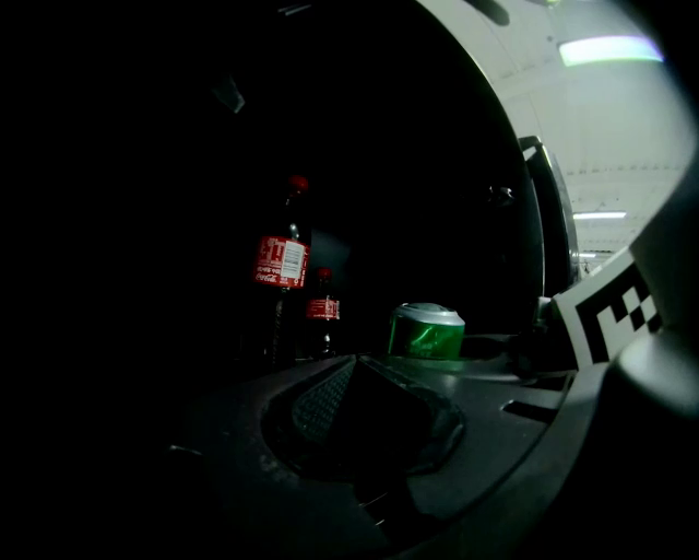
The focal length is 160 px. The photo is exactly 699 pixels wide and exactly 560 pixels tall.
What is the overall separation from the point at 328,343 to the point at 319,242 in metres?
0.180

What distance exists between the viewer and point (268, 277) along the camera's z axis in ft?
0.443

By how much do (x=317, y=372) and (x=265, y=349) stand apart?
0.269ft

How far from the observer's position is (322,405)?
0.071 m

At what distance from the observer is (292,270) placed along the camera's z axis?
0.479ft

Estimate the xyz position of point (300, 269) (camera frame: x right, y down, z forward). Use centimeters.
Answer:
(-4.9, -1.0, 15.5)

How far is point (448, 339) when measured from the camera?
0.103m

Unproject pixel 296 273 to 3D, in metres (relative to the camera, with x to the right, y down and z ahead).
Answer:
(-0.052, -0.006, 0.150)

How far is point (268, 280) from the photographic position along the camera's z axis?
0.443 feet

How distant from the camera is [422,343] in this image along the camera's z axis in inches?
4.16

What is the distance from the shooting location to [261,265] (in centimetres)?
13.5

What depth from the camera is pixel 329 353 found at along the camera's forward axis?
9.73 inches

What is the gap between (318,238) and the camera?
29.8cm

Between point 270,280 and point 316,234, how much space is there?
0.181 m

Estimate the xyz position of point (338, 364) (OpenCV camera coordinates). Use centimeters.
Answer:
(-0.9, 5.2, 9.5)
